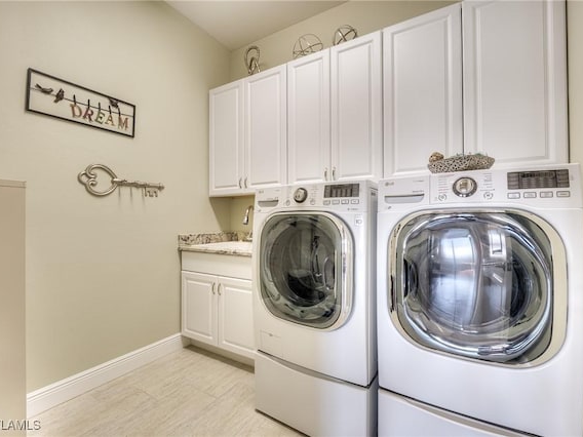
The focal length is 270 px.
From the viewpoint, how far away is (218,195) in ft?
8.35

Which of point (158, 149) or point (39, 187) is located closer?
point (39, 187)

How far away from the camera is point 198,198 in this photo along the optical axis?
2509mm

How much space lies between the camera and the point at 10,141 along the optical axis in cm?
146

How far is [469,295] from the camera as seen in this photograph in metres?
1.02

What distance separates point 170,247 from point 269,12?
217cm

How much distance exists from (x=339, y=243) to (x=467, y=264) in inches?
20.4

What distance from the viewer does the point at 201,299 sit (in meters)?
2.17

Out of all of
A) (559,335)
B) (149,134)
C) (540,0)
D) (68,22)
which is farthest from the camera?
(149,134)

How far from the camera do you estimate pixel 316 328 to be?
51.7 inches

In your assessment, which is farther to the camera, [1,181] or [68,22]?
[68,22]

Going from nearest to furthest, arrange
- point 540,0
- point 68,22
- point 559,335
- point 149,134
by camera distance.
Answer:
point 559,335, point 540,0, point 68,22, point 149,134

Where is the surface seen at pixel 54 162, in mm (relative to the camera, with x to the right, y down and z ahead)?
(-1392, -329, 1628)

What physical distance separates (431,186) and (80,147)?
2032 mm

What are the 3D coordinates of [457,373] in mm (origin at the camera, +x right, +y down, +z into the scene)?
(633, 592, 1011)

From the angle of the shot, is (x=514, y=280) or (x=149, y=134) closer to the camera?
(x=514, y=280)

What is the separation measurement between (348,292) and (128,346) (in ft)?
5.66

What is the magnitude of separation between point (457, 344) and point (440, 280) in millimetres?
242

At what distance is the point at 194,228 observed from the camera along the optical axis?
8.11 feet

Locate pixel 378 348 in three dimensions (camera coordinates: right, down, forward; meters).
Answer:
(0.39, 0.59, 1.21)

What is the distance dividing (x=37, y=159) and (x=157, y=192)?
731 millimetres

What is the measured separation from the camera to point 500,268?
97cm

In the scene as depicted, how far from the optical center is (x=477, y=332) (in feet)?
3.28
